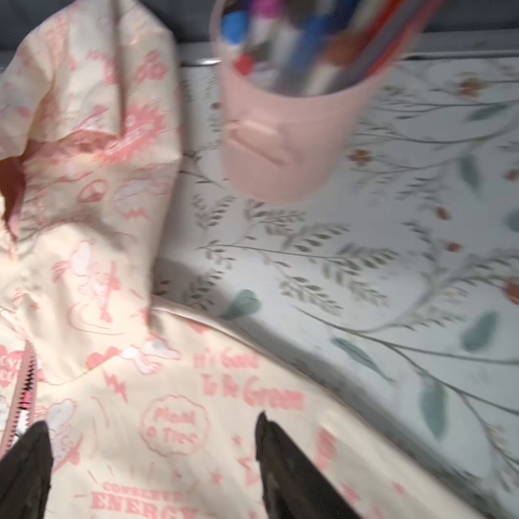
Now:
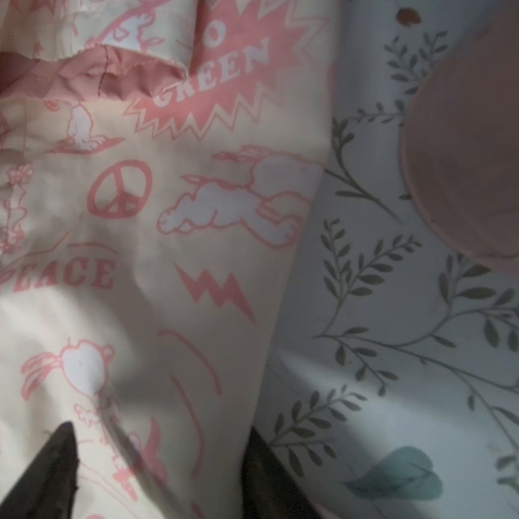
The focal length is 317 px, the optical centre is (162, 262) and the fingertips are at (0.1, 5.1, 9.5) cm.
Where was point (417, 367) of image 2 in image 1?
[242, 252]
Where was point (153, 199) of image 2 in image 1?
[108, 191]
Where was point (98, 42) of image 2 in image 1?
[78, 128]
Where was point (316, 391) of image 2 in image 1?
[199, 275]
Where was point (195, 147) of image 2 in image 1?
[126, 168]
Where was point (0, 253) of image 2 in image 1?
[36, 225]
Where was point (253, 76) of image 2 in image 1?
[148, 135]
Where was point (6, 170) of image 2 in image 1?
[34, 192]
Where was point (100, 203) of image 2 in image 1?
[83, 198]
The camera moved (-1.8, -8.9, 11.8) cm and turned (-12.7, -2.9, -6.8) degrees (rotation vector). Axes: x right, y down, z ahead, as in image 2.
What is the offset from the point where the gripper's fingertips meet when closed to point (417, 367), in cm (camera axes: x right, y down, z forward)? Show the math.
Same point in image 1: (242, 252)
Lens distortion: small
With the camera's turn undone = (242, 252) rotated by (12.7, 2.9, 6.8) degrees = (267, 191)
Parallax in y = 191 - 367 = -176 px
Pixels from centre = 191 - 262 = -71 px
Depth = (focal length × move down - pixels from centre × move ahead) / parallax = (317 × (-8.9) - (-71) × 11.8) / (-176) = (-2821.3 - (-837.8)) / (-176) = -1983.5 / (-176) = 11.3 cm
Right of the camera ≈ 9.2 cm
Down from the camera ≈ 3.5 cm
Offset = (right, down, depth) - fingertips = (9.2, 3.5, 11.3) - (0.1, 5.1, 9.5) = (9.1, -1.6, 1.8) cm
Between the fingers? no
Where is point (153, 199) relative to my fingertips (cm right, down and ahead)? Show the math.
Same point in image 1: (108, 191)
Lens distortion: small, but non-square pixels can throw off triangulation
Estimated depth ≈ 10.8 cm
Right of the camera = (x - centre x) × depth / focal length = (153 - 162) × 10.8 / 317 = -0.3 cm
Down from the camera = (y - centre y) × depth / focal length = (199 - 262) × 10.8 / 317 = -2.1 cm
Offset = (right, down, depth) - fingertips = (-0.3, -2.1, 10.8) - (0.1, 5.1, 9.5) = (-0.4, -7.2, 1.3) cm
Between the fingers? no
